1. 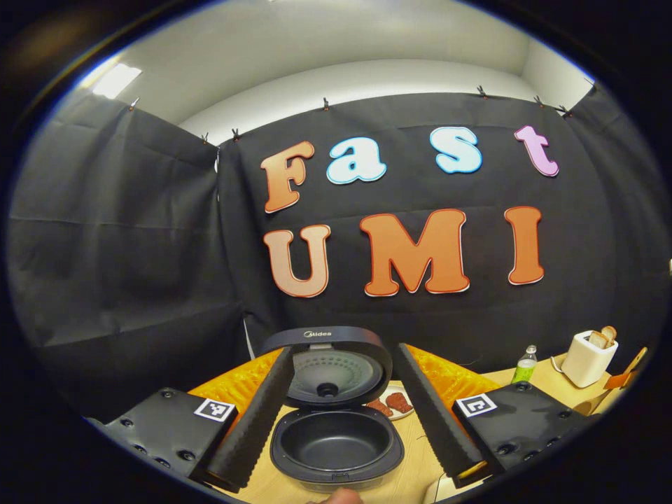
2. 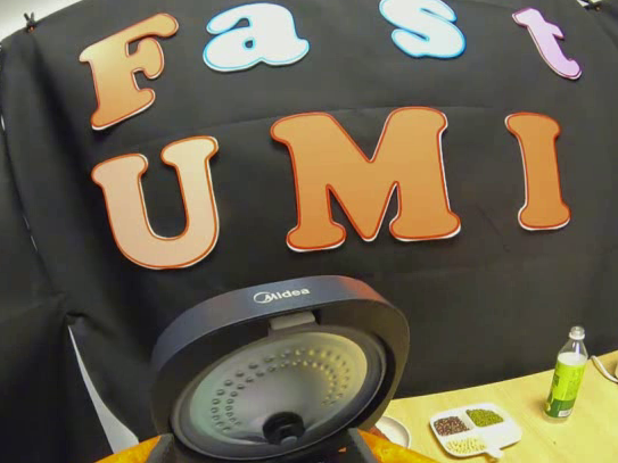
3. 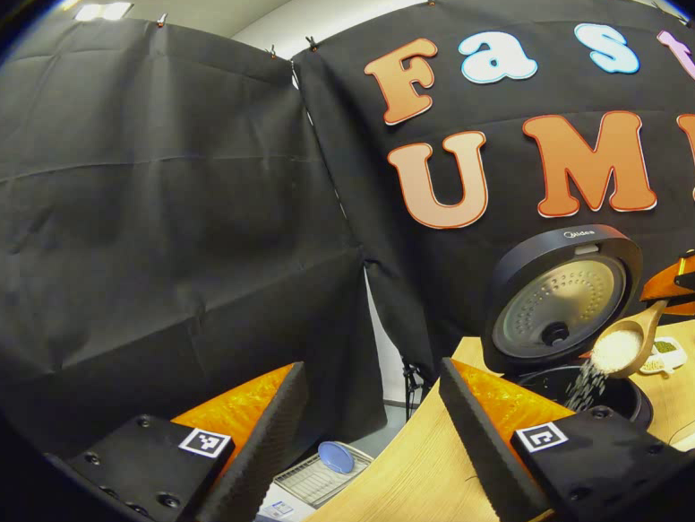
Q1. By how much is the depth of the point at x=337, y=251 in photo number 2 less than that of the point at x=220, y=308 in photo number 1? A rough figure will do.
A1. 6 inches.

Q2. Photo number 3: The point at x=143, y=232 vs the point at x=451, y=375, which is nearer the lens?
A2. The point at x=451, y=375.

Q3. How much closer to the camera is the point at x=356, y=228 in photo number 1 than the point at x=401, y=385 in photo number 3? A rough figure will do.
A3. 19 inches.

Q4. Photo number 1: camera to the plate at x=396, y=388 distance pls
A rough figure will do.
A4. 22 inches.

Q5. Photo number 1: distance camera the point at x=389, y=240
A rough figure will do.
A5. 29 inches.

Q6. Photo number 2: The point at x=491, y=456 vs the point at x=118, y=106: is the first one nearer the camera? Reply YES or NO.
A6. YES.

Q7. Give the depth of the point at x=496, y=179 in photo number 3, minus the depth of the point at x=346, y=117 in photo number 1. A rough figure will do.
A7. -5 inches.

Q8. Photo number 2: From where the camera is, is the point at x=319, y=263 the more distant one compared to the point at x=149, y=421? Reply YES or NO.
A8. NO.

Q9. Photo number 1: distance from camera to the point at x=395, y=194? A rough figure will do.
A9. 29 inches.

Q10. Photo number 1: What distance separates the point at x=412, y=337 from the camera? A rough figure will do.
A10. 28 inches.

